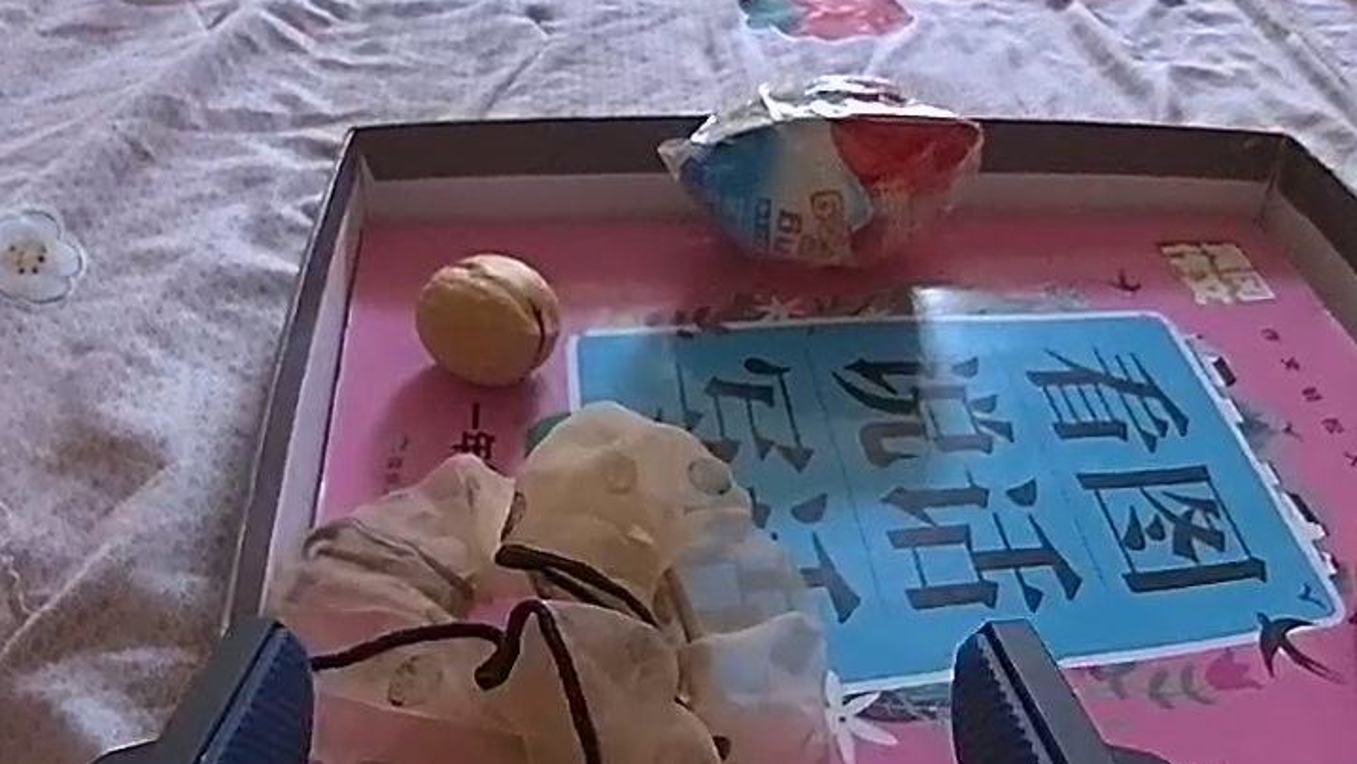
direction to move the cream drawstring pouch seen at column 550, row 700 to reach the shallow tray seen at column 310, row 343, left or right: left
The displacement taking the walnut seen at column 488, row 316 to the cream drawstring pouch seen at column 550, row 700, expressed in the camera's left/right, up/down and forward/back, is 2 cm right, 6 cm down and 10 cm back.
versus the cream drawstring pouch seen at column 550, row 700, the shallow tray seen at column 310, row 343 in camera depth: farther
